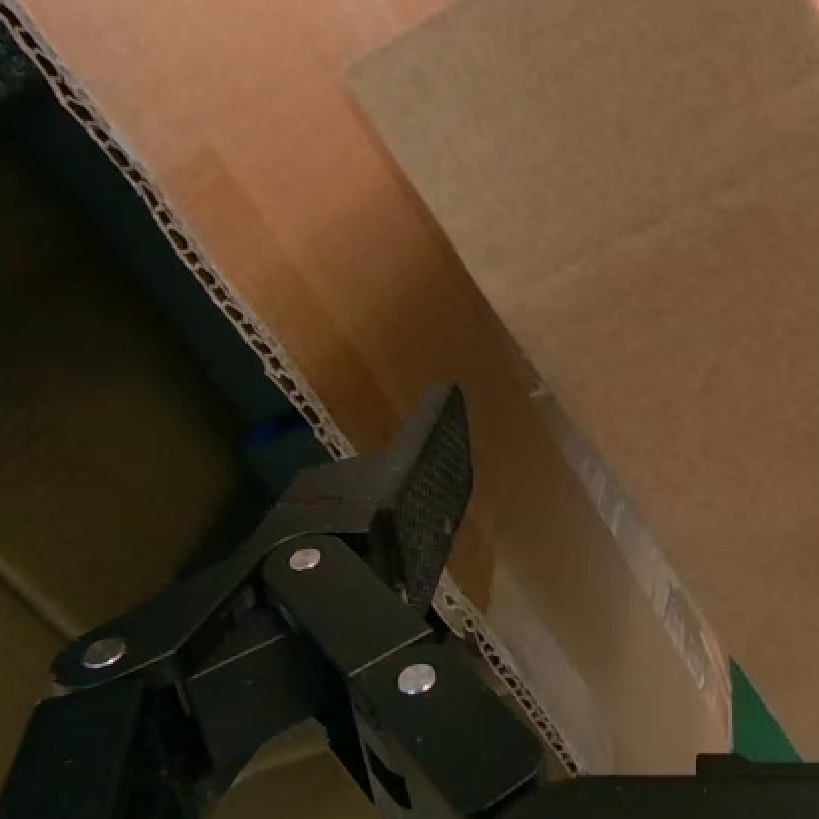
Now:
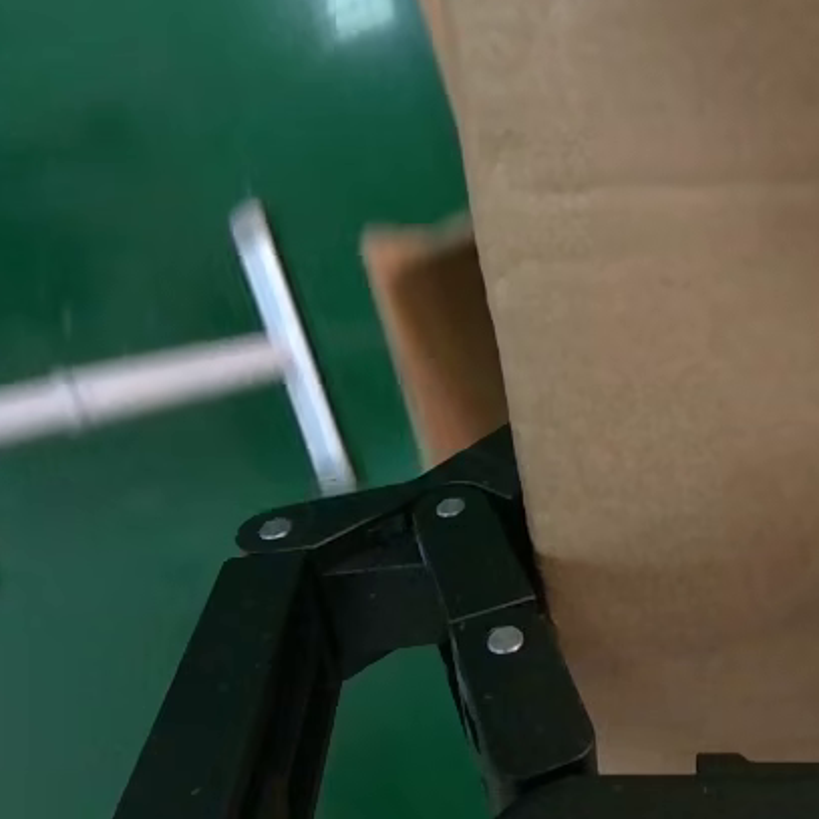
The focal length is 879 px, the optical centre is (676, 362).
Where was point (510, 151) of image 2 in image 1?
moved
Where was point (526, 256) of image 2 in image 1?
moved
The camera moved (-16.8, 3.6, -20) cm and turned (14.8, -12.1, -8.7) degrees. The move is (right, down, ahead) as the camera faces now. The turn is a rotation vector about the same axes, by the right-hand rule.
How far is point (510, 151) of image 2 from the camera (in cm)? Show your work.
Same point in image 1: it moved, so can't triangulate
Estimated depth ≈ 9.6 cm
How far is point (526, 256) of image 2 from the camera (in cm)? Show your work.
Same point in image 1: it moved, so can't triangulate
Estimated depth ≈ 10.1 cm
